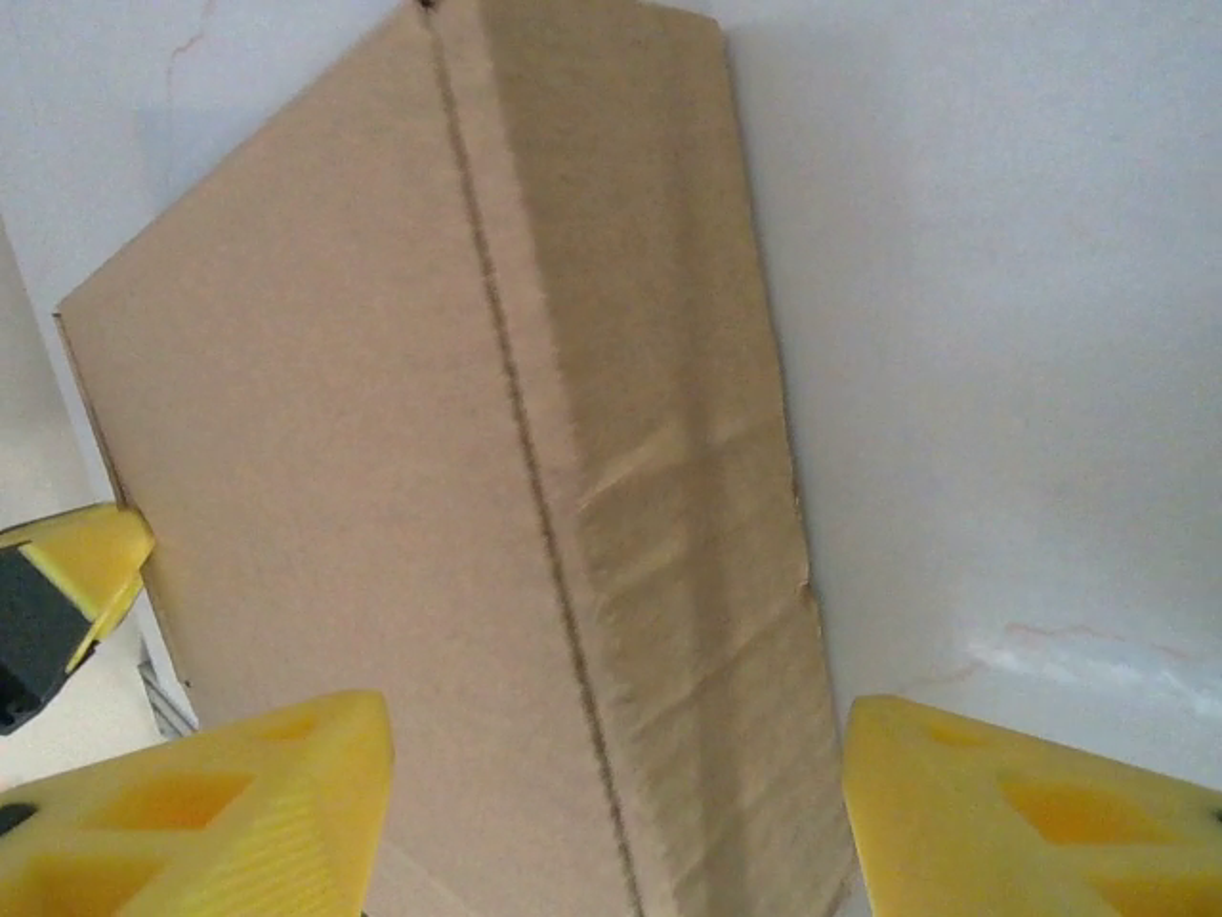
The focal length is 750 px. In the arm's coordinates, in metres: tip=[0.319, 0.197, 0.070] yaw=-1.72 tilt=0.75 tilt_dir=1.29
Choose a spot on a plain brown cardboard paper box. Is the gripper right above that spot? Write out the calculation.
Plain brown cardboard paper box: pixel (430, 381)
Where the gripper would land: (840, 560)
Offset right in the picture ≈ -0.052 m
Offset up in the picture ≈ 0.033 m
Picture right, in the arm's axes = (cos(yaw), sin(yaw)) = (cos(-1.72), sin(-1.72)) = (-0.149, -0.989)
Picture up, in the arm's axes = (-sin(yaw), cos(yaw)) = (0.989, -0.149)
Move = offset right × picture right + offset up × picture up = -0.052 × (-0.149, -0.989) + 0.033 × (0.989, -0.149) = (0.040, 0.047) m
Goal = tip + move = (0.319, 0.197) + (0.040, 0.047) = (0.359, 0.244) m
Distance to move = √(0.040² + 0.047²) = 0.062 m
Lined up (within 0.02 m)? 0.062 ≥ 0.02, so no
